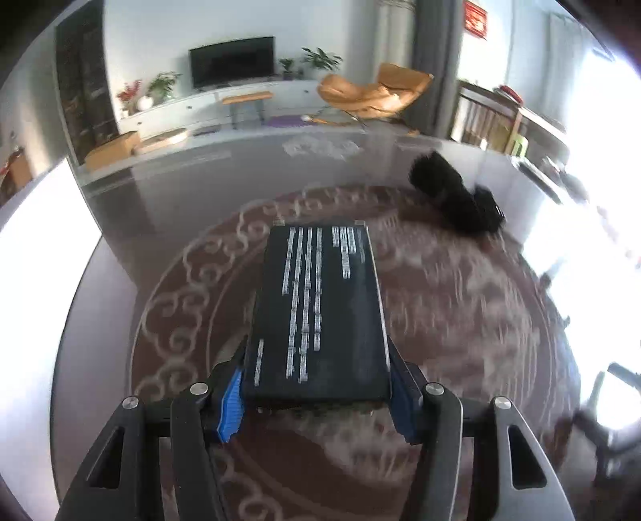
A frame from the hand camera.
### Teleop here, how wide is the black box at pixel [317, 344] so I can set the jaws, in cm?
5.6 cm.

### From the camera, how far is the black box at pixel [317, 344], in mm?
94 mm.

